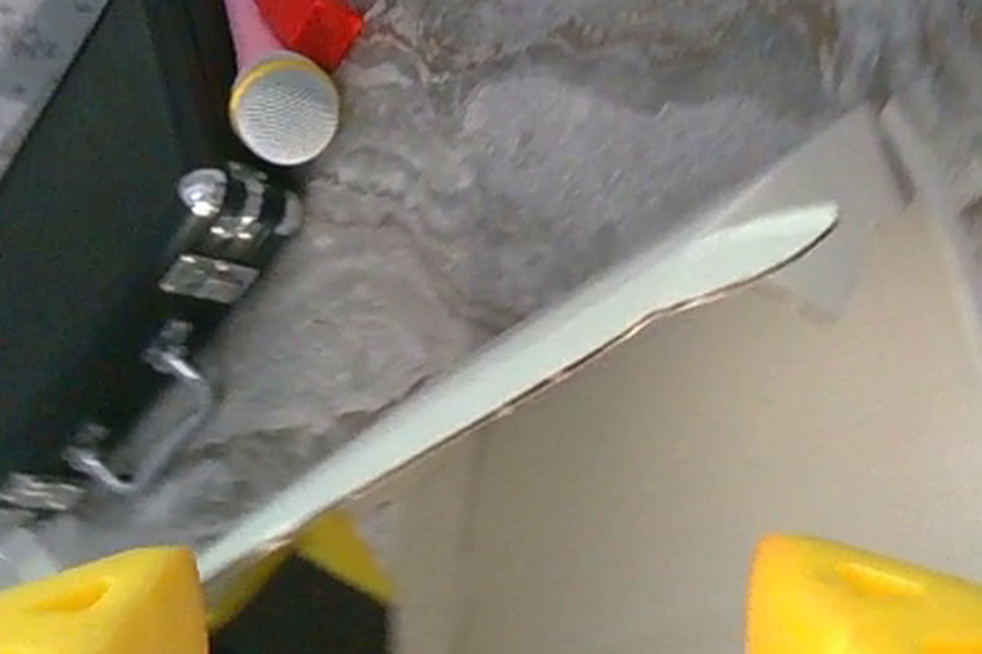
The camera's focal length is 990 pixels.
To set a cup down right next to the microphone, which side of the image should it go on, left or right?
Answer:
left
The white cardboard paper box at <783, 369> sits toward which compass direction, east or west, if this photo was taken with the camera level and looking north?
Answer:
east
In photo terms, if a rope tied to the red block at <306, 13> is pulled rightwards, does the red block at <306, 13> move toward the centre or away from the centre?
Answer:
toward the centre
